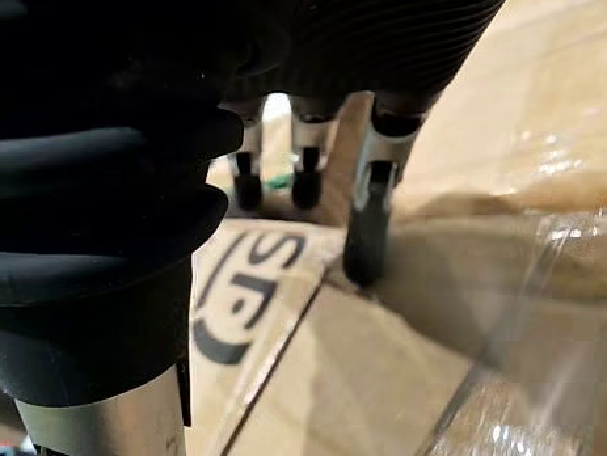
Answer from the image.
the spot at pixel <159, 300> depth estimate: 6.6 centimeters
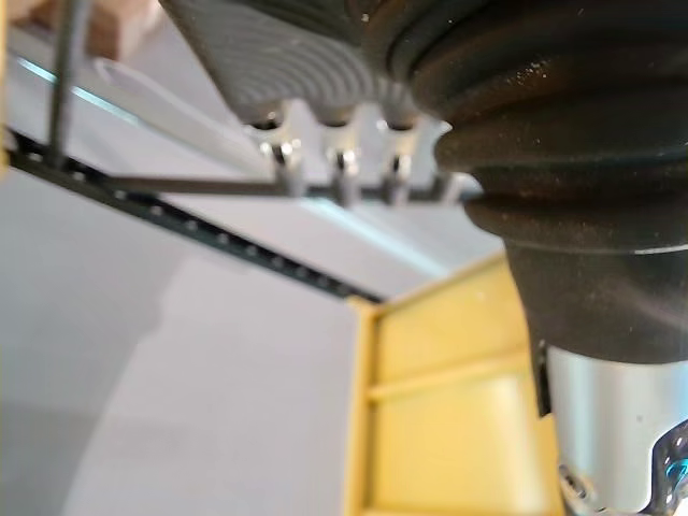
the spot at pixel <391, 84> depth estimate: 8.3 centimeters
